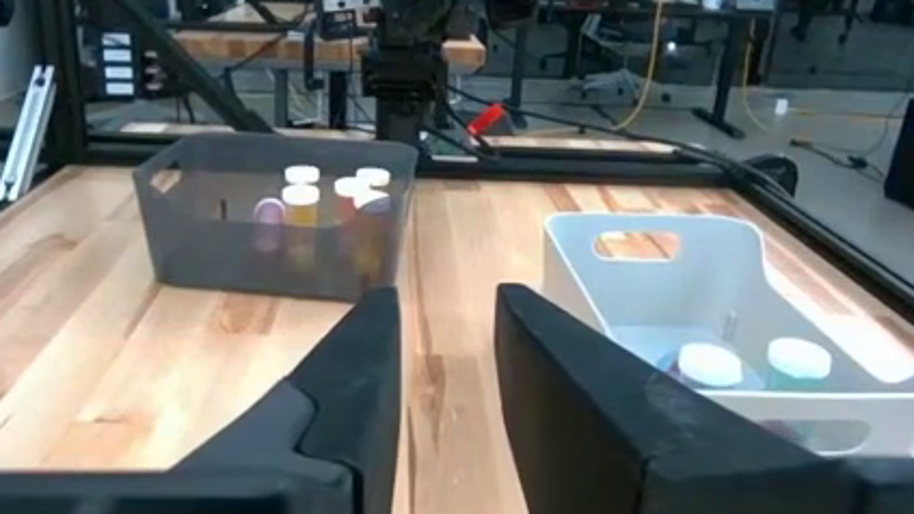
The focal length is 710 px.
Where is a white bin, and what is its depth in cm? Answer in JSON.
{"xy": [692, 296], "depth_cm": 45.7}
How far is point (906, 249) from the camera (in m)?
2.70
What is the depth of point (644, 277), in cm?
45.5
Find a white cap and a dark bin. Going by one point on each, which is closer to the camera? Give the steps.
White cap: at (711, 368), depth ≈ 34.7 cm
Dark bin: at (204, 184), depth ≈ 58.8 cm
Compare the depths: 34.7 < 58.8
Answer: white cap
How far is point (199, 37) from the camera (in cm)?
173.9
